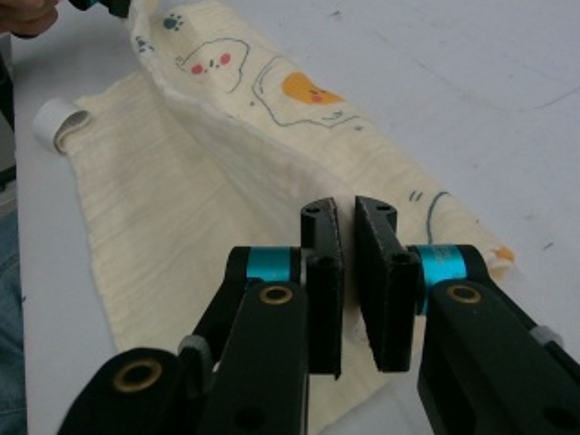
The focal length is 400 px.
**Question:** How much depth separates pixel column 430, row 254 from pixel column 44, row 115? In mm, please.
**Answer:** About 195 mm further away.

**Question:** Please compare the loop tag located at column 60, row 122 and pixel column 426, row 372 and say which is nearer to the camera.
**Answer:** Closer: pixel column 426, row 372

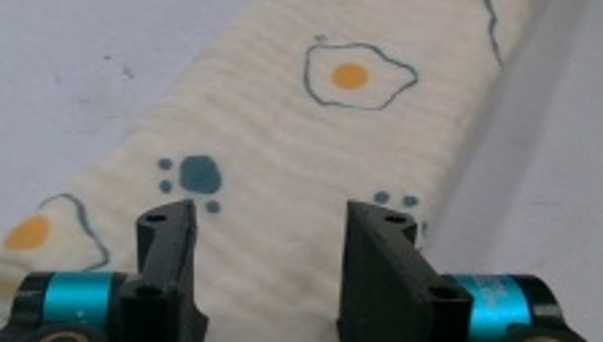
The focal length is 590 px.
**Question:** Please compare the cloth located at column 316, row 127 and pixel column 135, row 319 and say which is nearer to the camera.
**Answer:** Closer: pixel column 135, row 319

